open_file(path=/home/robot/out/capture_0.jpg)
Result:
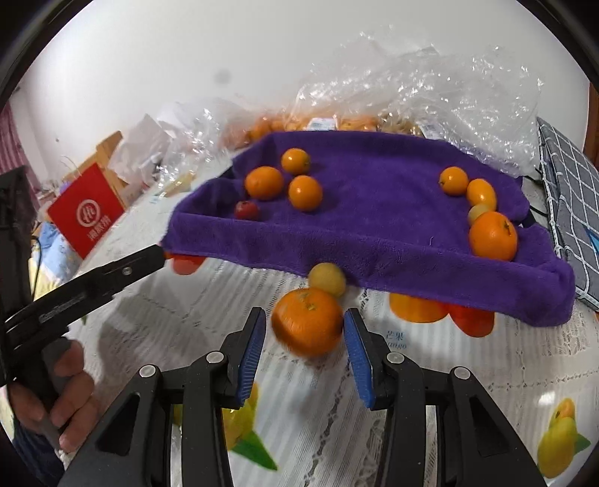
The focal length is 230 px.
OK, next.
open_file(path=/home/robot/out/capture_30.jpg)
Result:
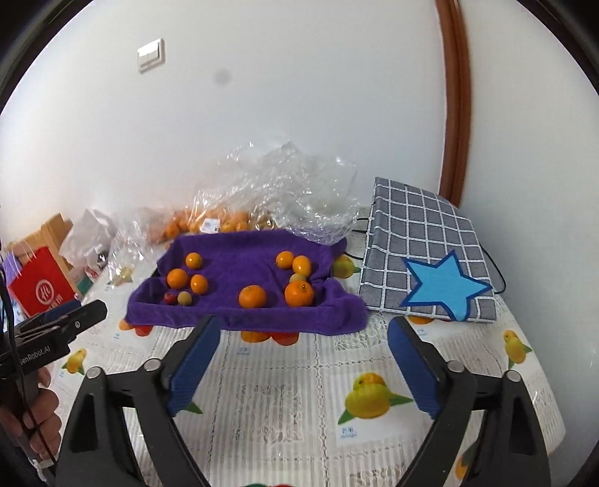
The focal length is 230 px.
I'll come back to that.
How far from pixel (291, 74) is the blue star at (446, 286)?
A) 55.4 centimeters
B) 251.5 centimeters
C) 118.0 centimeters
A)
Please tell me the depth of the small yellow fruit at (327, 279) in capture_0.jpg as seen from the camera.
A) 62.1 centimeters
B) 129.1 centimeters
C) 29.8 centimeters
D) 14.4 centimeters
D)
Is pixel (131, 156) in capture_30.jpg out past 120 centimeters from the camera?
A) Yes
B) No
B)
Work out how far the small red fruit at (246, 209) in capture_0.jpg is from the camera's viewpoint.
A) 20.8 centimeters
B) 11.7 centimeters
A)
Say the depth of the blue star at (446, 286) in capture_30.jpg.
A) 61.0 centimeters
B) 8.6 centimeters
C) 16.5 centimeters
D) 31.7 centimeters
D)
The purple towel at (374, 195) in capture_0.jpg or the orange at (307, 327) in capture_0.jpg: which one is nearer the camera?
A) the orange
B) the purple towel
A)
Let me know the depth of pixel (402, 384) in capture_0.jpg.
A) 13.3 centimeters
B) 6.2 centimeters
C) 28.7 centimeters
B)
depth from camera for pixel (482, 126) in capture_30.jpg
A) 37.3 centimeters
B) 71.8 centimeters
A)
